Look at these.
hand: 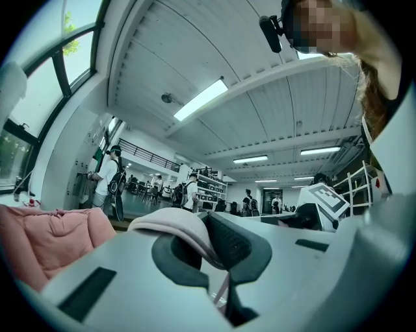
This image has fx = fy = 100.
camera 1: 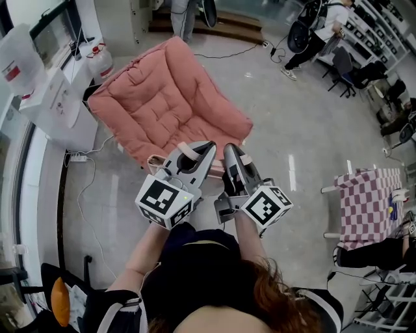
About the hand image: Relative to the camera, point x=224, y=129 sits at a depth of 2.68 m.
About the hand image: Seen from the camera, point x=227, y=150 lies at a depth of 3.73 m.
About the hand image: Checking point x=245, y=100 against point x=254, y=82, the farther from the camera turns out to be point x=245, y=100.
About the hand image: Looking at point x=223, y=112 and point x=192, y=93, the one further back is point x=223, y=112.
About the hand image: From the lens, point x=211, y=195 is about 4.05 m away.
